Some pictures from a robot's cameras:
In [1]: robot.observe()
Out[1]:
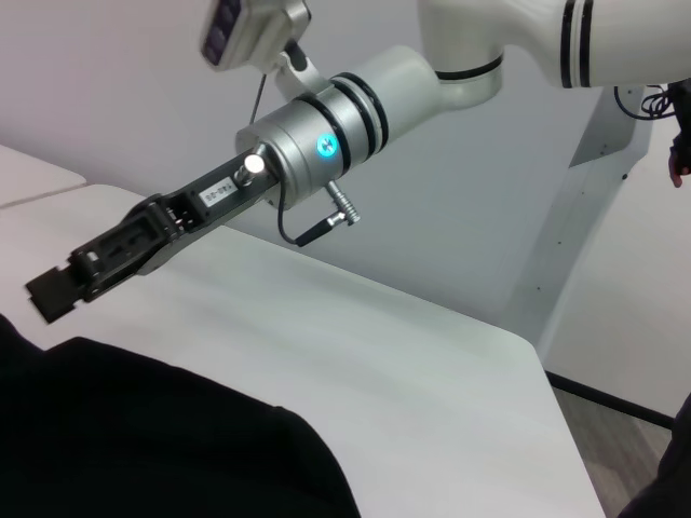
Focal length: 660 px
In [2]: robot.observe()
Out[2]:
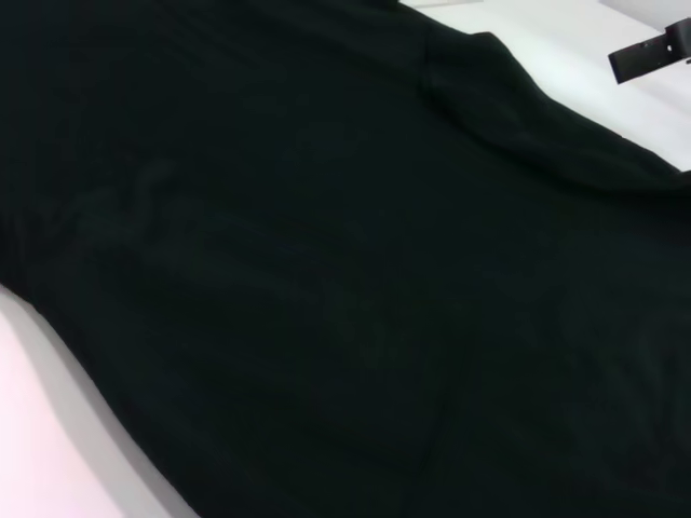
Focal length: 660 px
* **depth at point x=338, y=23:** 56.0 centimetres
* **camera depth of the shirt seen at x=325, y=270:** 30.9 centimetres
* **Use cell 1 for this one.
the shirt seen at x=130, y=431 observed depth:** 37.5 centimetres
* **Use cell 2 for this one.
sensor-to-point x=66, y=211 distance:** 28.6 centimetres
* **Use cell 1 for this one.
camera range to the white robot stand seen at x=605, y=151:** 171.2 centimetres
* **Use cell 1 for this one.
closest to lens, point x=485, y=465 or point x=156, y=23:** point x=485, y=465
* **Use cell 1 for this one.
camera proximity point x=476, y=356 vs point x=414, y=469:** point x=414, y=469
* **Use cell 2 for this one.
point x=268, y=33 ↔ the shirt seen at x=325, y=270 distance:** 27.2 centimetres
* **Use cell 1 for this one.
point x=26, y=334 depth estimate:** 45.0 centimetres
